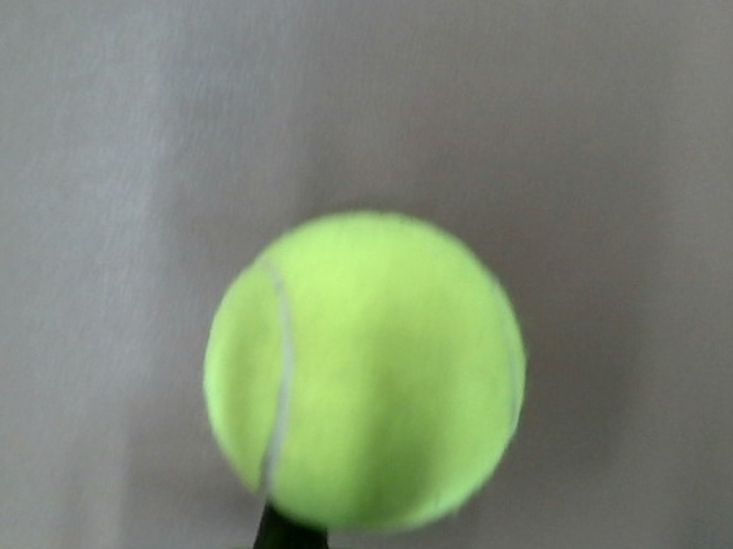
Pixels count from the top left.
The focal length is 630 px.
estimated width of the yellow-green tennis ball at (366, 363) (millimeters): 64
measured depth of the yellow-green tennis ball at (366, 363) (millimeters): 117
